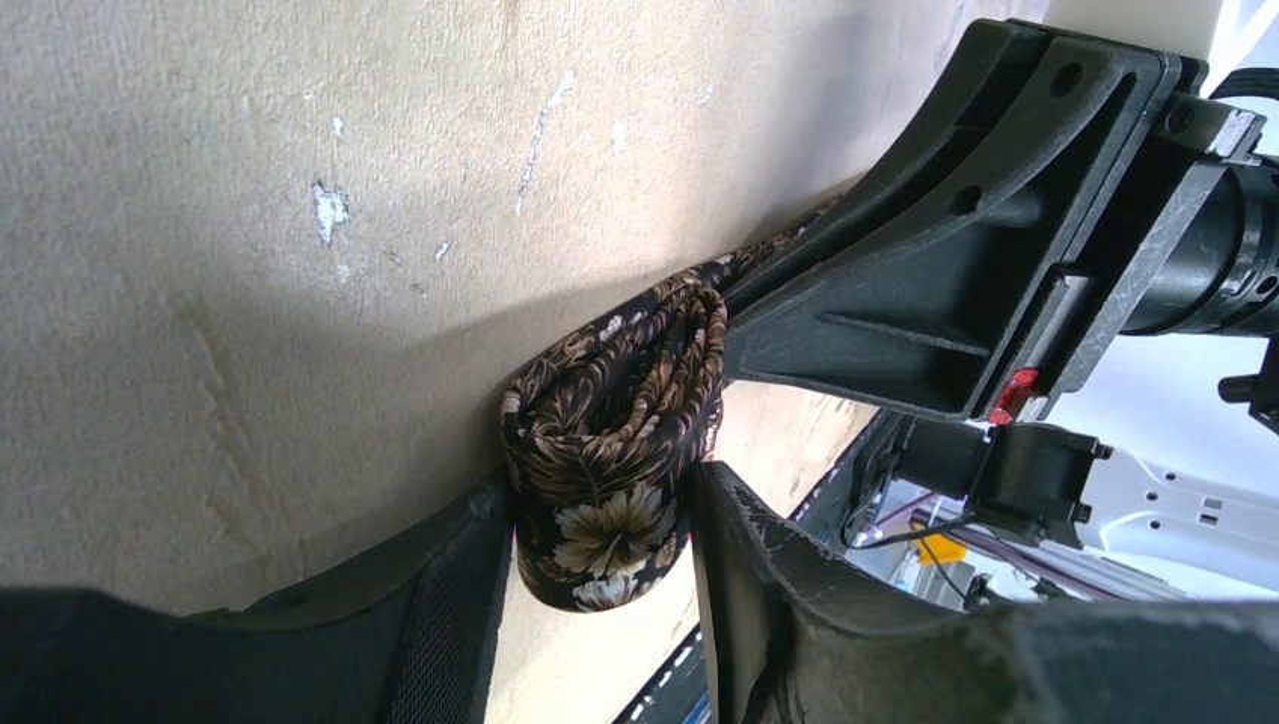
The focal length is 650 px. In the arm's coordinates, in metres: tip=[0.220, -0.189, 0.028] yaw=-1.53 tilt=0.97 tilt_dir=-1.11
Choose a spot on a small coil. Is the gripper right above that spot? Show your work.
Small coil: pixel (610, 439)
Where the gripper would land: (615, 477)
Gap right in the image ≈ -0.007 m
Gap up in the image ≈ 0.016 m
Image right, in the arm's axes = (cos(yaw), sin(yaw)) = (cos(-1.53), sin(-1.53)) = (0.041, -0.999)
Image up, in the arm's axes = (-sin(yaw), cos(yaw)) = (0.999, 0.041)
Move = gap right · image right + gap up · image up = -0.007 · (0.041, -0.999) + 0.016 · (0.999, 0.041) = (0.016, 0.008) m
Target = tip + move = (0.220, -0.189) + (0.016, 0.008) = (0.236, -0.181) m
Distance to move = √(0.016² + 0.008²) = 0.018 m
Lined up (within 0.02 m)? 0.018 < 0.02, so yes
